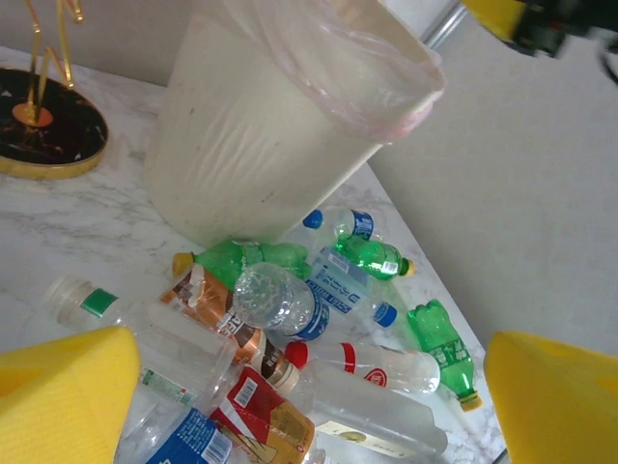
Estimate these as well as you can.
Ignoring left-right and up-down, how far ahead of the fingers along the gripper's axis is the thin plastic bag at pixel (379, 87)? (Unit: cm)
24.1 centimetres

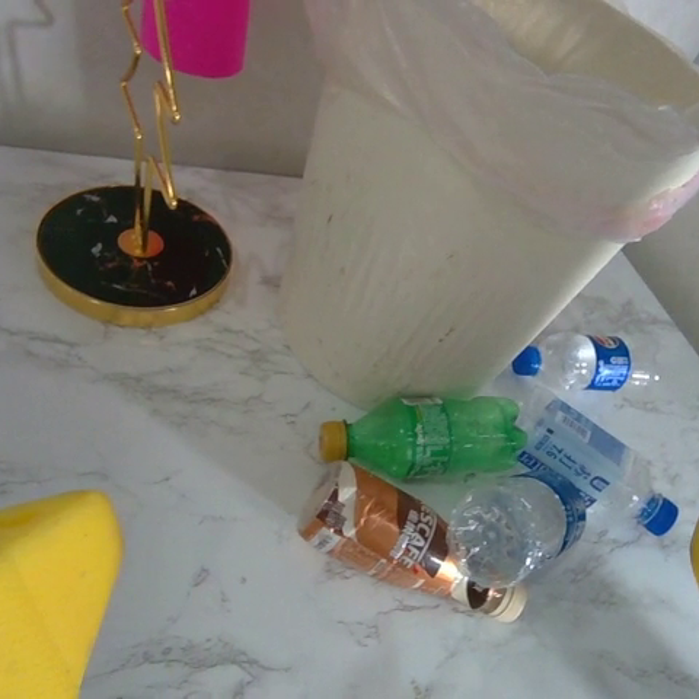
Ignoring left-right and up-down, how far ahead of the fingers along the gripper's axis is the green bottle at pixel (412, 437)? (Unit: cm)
26.4 centimetres

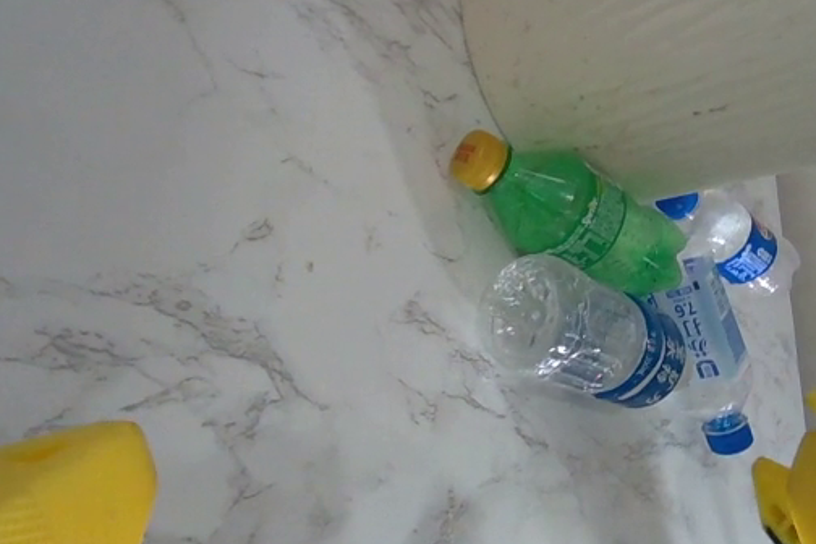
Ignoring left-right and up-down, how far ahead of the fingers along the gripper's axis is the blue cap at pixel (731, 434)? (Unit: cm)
26.9 centimetres

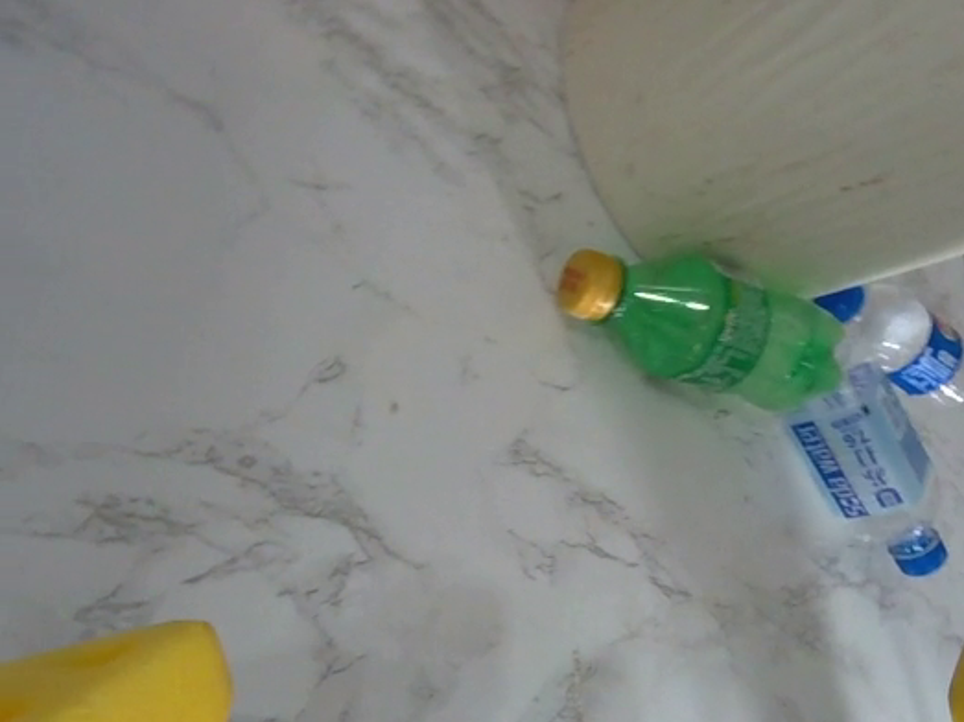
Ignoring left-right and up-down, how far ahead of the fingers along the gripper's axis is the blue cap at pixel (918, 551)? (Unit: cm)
29.8 centimetres

